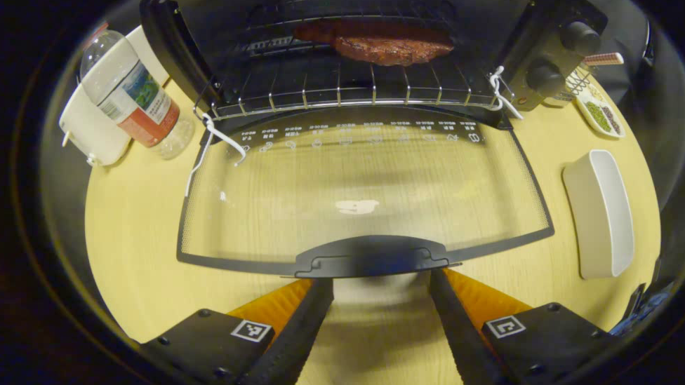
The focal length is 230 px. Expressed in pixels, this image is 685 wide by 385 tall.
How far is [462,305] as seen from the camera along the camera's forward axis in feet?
0.279

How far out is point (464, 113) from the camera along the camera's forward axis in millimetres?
166

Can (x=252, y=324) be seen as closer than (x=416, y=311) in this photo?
Yes

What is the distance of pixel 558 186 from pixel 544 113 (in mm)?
133

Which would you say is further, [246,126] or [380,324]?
[246,126]

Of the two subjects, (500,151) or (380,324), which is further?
(500,151)

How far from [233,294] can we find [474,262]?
0.194 metres

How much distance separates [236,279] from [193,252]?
0.173 ft

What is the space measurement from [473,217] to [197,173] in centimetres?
26.2

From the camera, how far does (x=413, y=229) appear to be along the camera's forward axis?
0.524 ft

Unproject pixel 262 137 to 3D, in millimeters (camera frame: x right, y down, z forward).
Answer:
(-79, -58, 203)

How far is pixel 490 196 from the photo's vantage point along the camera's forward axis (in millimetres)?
163

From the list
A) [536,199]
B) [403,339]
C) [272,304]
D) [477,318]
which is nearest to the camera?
[477,318]

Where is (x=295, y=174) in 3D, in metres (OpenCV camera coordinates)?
(-0.040, -0.016, 0.186)

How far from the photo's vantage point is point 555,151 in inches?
6.79

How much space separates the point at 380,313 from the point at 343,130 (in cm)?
17.6

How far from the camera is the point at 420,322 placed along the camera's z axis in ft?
0.439

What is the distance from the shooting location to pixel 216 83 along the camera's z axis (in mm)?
155

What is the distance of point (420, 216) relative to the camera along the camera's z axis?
0.537 ft

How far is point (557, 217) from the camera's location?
5.71 inches

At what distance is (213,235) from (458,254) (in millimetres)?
201

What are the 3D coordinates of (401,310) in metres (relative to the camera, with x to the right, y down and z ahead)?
(0.039, 0.100, 0.140)

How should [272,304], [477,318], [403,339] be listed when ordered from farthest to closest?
[403,339], [272,304], [477,318]
